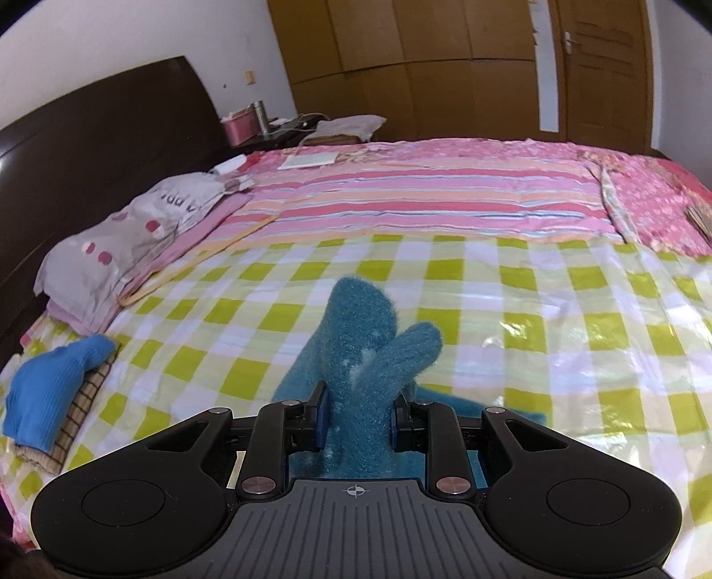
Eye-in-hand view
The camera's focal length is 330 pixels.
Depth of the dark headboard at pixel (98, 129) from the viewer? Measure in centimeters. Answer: 74.9 cm
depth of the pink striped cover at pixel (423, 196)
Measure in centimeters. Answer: 69.7 cm
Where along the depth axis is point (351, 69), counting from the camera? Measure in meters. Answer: 1.754 m
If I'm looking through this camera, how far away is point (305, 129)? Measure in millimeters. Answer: 1446 mm
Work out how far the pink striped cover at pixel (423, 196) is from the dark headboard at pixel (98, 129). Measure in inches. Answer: 42.7 in
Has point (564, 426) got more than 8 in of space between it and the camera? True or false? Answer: true
